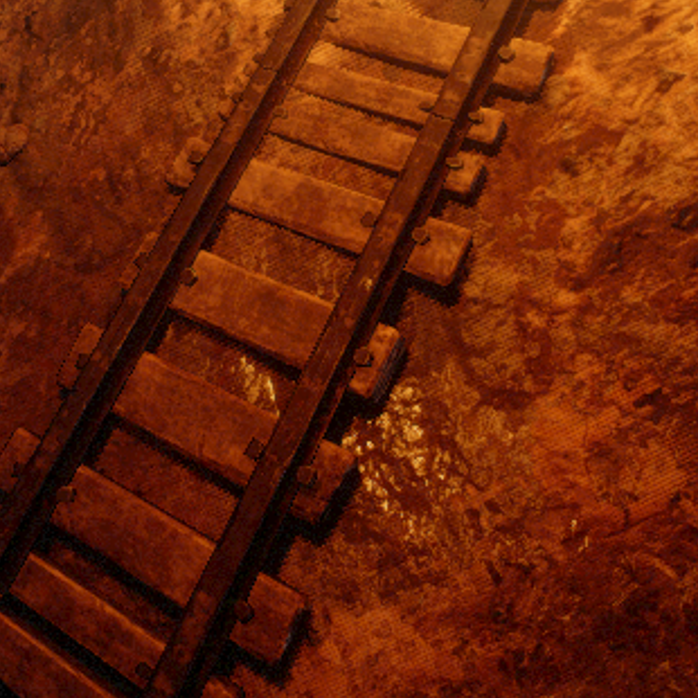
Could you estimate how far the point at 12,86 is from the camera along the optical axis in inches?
123

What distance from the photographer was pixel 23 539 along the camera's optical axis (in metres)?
2.39

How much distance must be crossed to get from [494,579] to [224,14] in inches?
92.8

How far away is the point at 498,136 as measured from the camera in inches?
98.9

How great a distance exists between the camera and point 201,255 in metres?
2.56

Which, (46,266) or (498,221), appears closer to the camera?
(498,221)

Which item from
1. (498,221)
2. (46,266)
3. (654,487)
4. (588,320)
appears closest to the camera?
(654,487)

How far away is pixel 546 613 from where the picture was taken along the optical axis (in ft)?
7.02

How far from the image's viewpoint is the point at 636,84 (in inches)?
96.2

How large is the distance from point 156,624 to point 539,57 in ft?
7.57

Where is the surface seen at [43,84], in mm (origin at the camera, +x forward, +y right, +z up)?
(3086, -1400, 1216)

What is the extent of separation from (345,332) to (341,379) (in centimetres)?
16

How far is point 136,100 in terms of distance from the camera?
291cm

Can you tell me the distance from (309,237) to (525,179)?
796 millimetres

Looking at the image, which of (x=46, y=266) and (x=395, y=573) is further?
(x=46, y=266)

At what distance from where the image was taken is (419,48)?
103 inches

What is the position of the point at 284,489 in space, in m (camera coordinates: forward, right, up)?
(2.27, -0.20, -0.41)

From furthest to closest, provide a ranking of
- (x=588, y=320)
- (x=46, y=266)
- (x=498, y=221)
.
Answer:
(x=46, y=266) > (x=498, y=221) > (x=588, y=320)

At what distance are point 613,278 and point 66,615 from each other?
201cm

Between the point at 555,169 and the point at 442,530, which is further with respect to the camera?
the point at 555,169

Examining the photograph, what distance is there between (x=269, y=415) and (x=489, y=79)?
140 cm

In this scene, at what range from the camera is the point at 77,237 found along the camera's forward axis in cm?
285

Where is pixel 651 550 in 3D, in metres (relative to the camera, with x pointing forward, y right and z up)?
(2.16, 0.84, -0.54)
